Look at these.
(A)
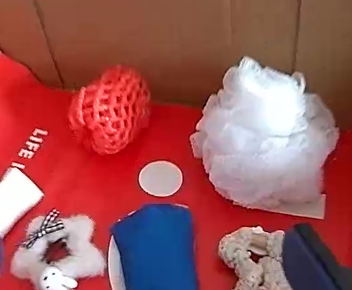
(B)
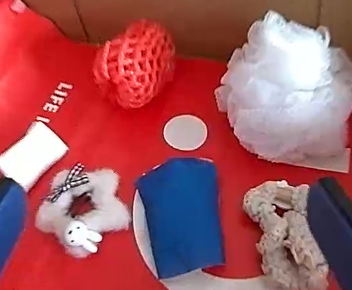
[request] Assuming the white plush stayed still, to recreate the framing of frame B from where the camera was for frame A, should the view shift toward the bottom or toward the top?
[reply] toward the bottom
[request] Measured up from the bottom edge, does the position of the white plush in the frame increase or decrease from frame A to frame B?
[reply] increase
